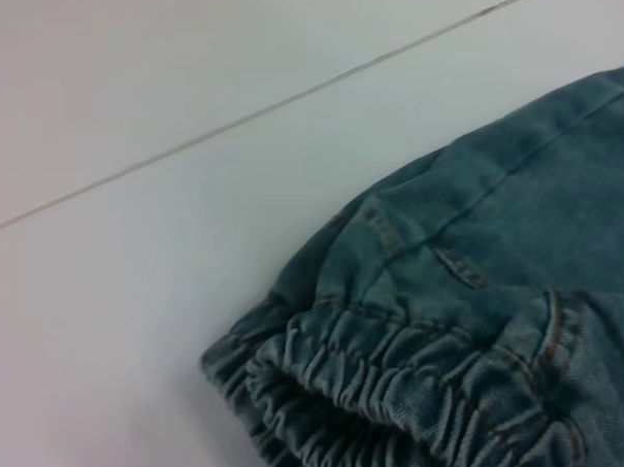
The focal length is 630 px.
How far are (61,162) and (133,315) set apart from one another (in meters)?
0.109

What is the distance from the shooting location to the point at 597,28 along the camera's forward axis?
1.452 feet

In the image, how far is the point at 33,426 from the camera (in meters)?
0.236

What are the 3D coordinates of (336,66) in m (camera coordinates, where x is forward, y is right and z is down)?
(0.398, 0.016, -0.105)

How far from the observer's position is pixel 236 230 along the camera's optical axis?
301 mm

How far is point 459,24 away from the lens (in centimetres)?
44.0

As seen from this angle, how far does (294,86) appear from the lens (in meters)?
0.382

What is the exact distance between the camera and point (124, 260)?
0.945 ft

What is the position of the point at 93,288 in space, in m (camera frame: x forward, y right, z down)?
(0.278, -0.097, 0.024)

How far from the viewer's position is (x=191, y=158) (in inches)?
13.16

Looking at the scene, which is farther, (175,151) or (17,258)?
(175,151)

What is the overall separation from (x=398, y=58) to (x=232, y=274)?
0.666ft

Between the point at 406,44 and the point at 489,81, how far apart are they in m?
0.062

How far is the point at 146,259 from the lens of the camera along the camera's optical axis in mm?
288

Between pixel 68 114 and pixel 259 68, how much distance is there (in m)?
0.117

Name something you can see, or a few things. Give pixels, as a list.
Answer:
- ruffled elastic (409, 398)

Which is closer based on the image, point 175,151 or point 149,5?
point 175,151
